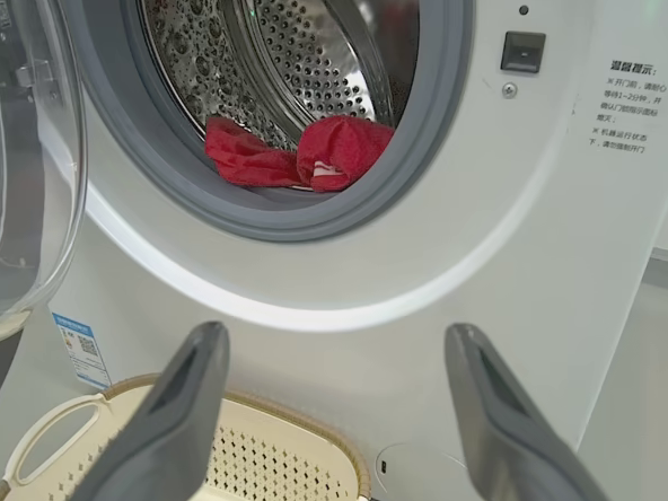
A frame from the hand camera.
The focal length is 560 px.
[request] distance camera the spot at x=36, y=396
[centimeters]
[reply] ~70.4 cm
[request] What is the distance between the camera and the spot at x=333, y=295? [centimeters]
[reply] ~45.8 cm
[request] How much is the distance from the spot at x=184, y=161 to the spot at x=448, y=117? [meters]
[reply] ~0.245 m
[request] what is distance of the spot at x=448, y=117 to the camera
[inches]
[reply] ~14.1 in
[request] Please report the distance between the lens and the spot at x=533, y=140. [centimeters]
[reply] ~34.5 cm
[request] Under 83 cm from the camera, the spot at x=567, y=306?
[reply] yes
